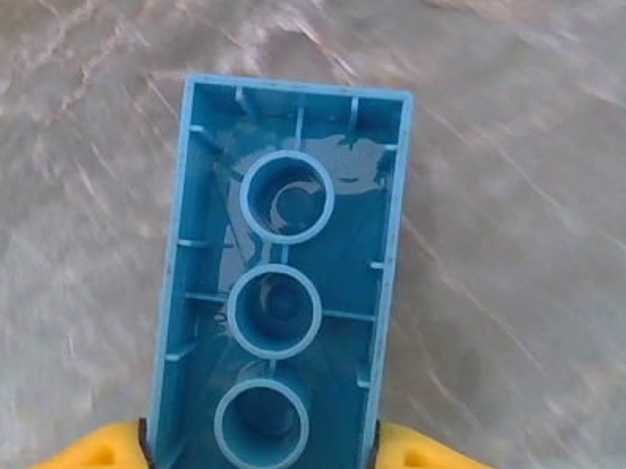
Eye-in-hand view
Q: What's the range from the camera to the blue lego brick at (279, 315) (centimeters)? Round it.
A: 10 centimeters.
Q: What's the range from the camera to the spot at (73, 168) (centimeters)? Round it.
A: 12 centimeters.
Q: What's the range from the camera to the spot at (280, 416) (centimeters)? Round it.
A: 10 centimeters.
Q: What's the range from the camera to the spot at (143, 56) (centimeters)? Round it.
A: 12 centimeters.
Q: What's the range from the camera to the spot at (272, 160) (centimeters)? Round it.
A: 9 centimeters.
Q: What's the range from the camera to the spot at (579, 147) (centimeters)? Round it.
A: 12 centimeters.
